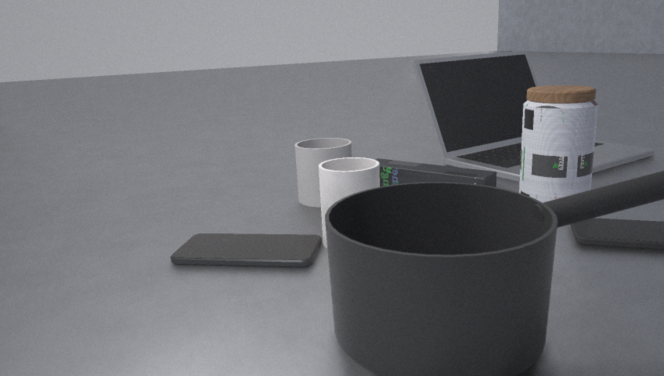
**I want to know how far the jar at (x=557, y=141) is from the camera. Answer in a sentence.**
The camera is 65.6 centimetres from the jar at (x=557, y=141).

**I'd like to know the distance between the pot at (x=453, y=292) and the laptop at (x=491, y=113). Tell me briefly.**
Best guess: 75.0 centimetres.

**Range to the laptop at (x=491, y=113)? Tell me briefly.**
Estimated at 101.1 centimetres.

